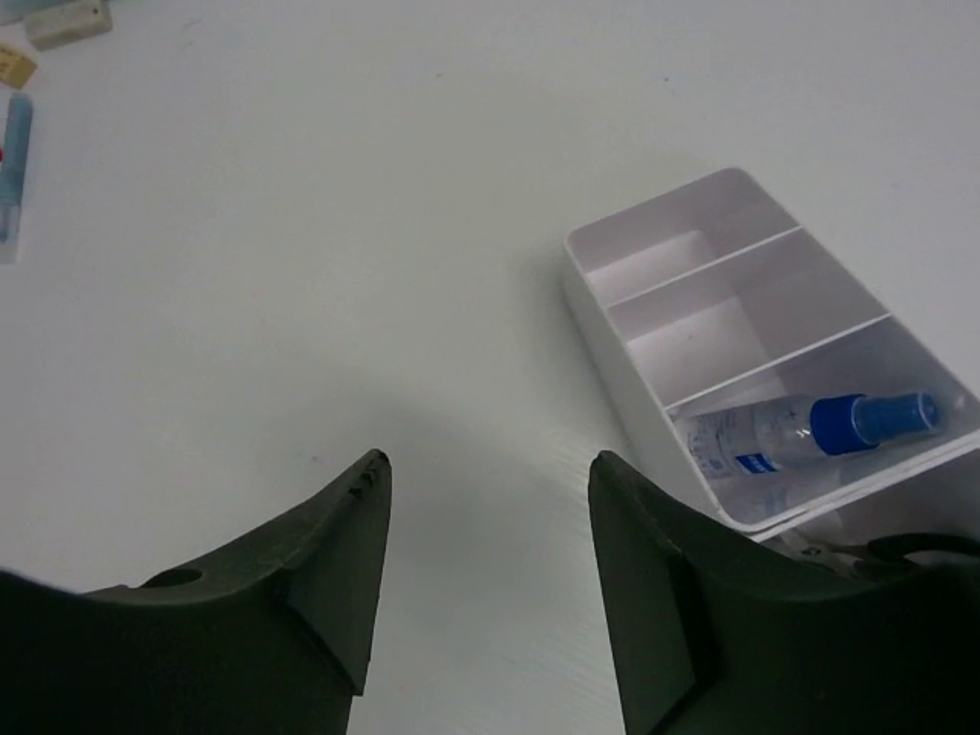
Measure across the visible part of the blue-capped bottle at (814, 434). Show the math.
Real size ≈ 2.7 cm
Endpoints: (807, 397), (820, 463)
Size in the image = sqrt((820 - 807)^2 + (463 - 397)^2) = 67 px
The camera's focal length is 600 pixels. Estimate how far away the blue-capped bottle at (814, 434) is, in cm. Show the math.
Distance = focal length * real size / size in the image = 600 * 2.7 / 67 = 24.2 cm
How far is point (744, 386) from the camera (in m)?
0.309
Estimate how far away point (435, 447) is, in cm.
33.8
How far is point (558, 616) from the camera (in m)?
0.316
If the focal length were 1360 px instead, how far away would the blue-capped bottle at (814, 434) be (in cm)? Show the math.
Distance = focal length * real size / size in the image = 1360 * 2.7 / 67 = 54.8 cm
